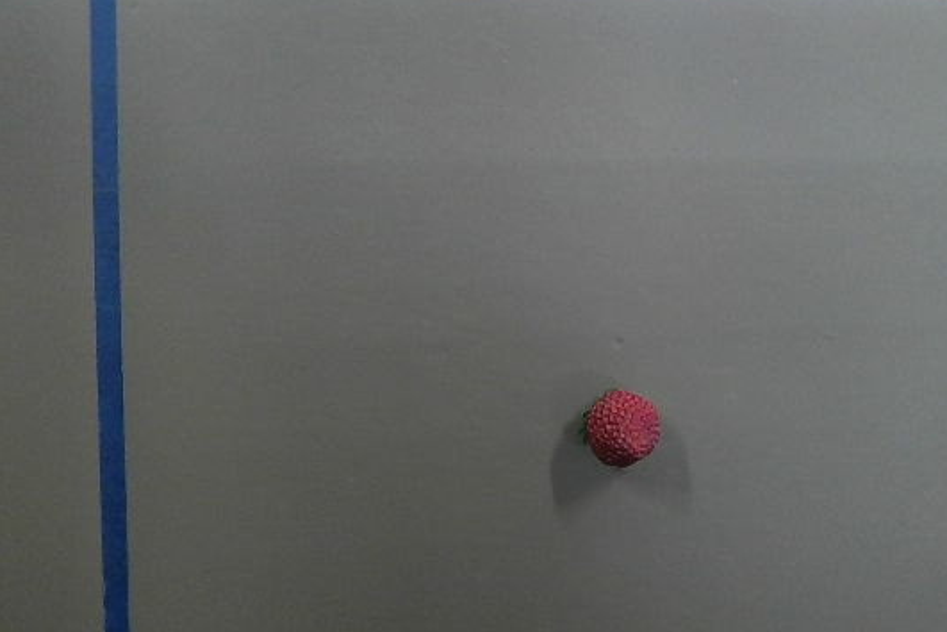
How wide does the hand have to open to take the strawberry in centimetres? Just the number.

3.0

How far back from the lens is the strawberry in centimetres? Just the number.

32.4

